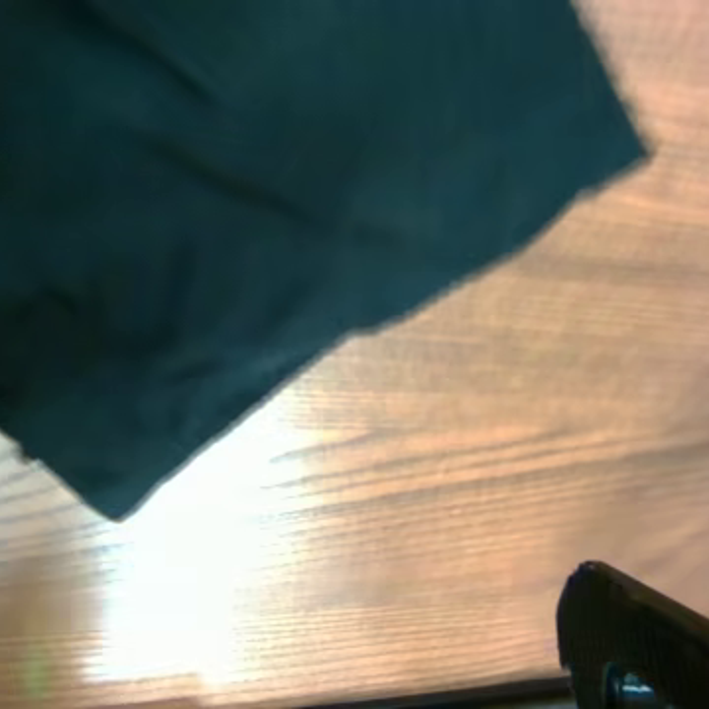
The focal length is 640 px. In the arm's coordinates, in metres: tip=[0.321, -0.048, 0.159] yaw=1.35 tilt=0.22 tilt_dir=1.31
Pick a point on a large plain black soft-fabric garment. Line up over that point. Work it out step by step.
Large plain black soft-fabric garment: at (134, 193)
Spot straight below the gripper: (166, 250)
Error right in the picture ≈ -0.010 m
Error up in the picture ≈ 0.021 m
Picture right, in the arm's axes = (cos(yaw), sin(yaw)) = (cos(1.35), sin(1.35)) = (0.219, 0.976)
Picture up, in the arm's axes = (-sin(yaw), cos(yaw)) = (-0.976, 0.219)
Move = error right × picture right + error up × picture up = -0.010 × (0.219, 0.976) + 0.021 × (-0.976, 0.219) = (-0.023, -0.005) m
Goal = tip + move = (0.321, -0.048) + (-0.023, -0.005) = (0.298, -0.053) m
Distance to move = √((-0.023)² + (-0.005)²) = 0.024 m
Lined up already (within 0.02 m)? 0.024 ≥ 0.02, so no
